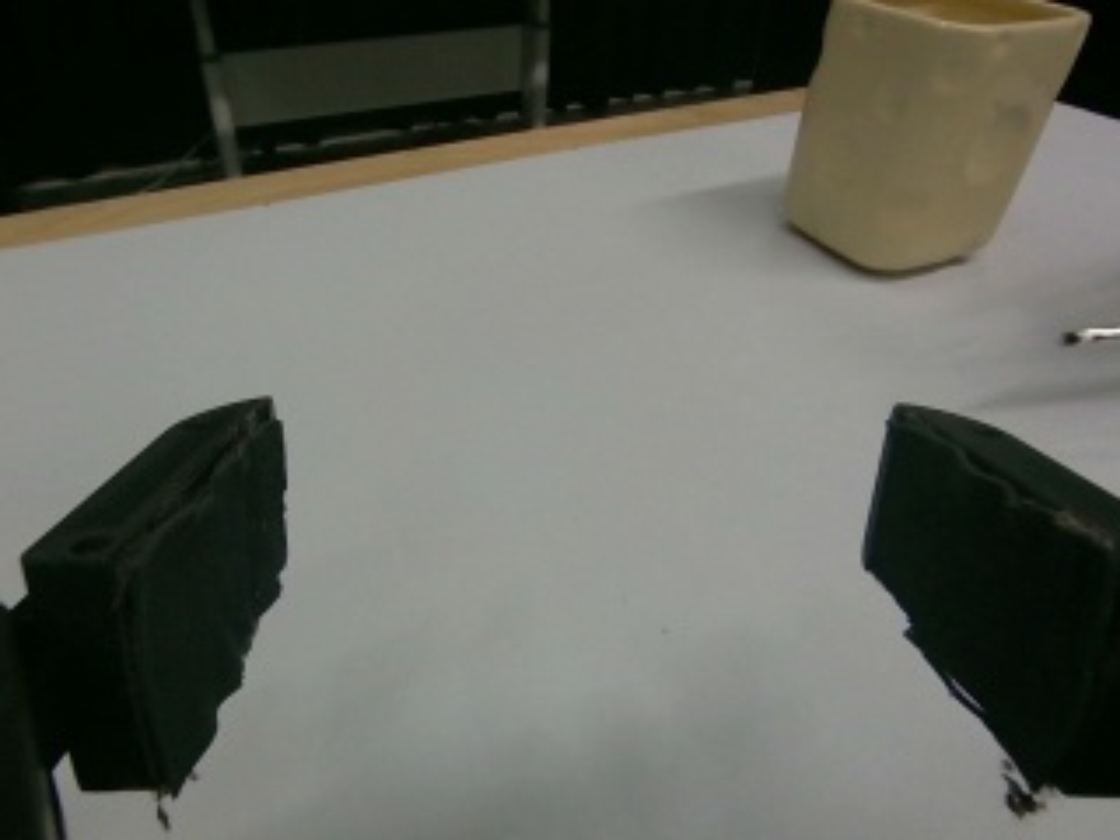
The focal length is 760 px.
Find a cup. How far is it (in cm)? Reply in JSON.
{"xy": [943, 71], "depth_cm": 30.5}
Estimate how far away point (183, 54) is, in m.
1.908
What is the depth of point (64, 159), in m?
1.967
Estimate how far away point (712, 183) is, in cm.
45.2
